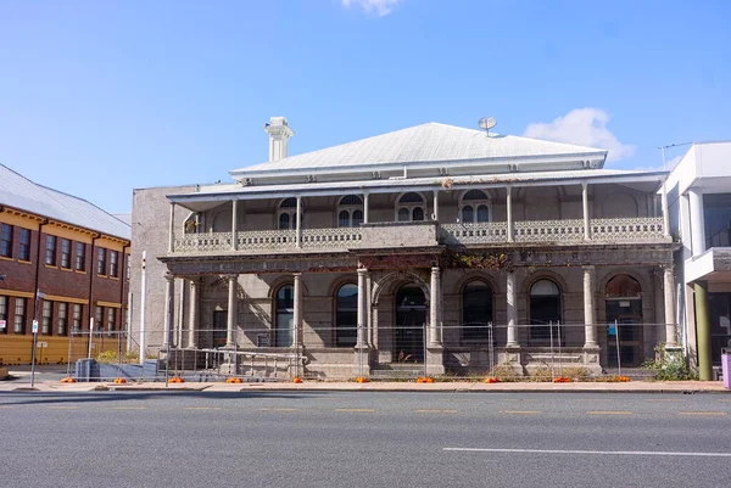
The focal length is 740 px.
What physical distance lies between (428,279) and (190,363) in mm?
9907

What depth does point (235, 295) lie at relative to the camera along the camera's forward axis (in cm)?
2820

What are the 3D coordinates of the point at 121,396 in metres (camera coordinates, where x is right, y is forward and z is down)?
(-5.93, 18.08, 3.70)

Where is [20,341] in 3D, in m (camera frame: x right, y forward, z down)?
(-17.00, 36.66, 4.80)

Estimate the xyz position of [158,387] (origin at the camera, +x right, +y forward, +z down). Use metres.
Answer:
(-6.17, 22.27, 4.30)

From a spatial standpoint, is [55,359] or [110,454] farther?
[55,359]

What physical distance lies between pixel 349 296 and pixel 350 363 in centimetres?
362

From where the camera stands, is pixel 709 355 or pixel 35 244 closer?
pixel 709 355

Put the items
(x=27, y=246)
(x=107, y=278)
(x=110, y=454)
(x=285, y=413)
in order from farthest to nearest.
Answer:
(x=107, y=278) > (x=27, y=246) > (x=285, y=413) > (x=110, y=454)

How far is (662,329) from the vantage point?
25734 millimetres

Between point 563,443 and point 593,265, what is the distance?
55.5 feet

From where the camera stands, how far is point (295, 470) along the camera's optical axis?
798 cm

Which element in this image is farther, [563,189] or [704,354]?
[563,189]

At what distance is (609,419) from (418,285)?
15.6 m

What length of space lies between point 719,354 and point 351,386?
12.2 m

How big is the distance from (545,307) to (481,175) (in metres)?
5.53

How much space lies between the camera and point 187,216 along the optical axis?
3366 cm

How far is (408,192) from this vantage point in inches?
1149

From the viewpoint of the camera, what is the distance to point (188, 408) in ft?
46.8

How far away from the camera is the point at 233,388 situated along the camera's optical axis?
2134 centimetres

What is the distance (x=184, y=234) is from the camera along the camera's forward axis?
29609 millimetres

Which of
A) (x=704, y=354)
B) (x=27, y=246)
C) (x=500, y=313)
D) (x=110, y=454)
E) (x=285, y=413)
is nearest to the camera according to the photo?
(x=110, y=454)

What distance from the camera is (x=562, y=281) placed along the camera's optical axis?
2728 centimetres
